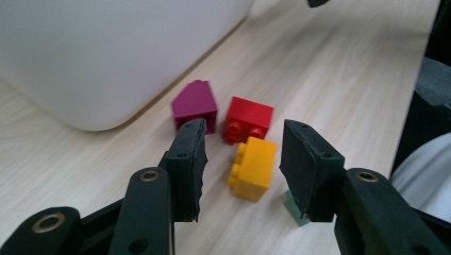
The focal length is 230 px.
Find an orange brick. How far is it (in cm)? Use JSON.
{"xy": [253, 169], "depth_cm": 14.0}
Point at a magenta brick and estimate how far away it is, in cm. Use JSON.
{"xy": [196, 104], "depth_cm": 16.2}
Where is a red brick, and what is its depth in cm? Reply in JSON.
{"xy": [247, 119], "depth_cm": 16.0}
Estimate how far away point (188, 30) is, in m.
0.177
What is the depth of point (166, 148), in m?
0.176
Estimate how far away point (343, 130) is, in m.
0.203
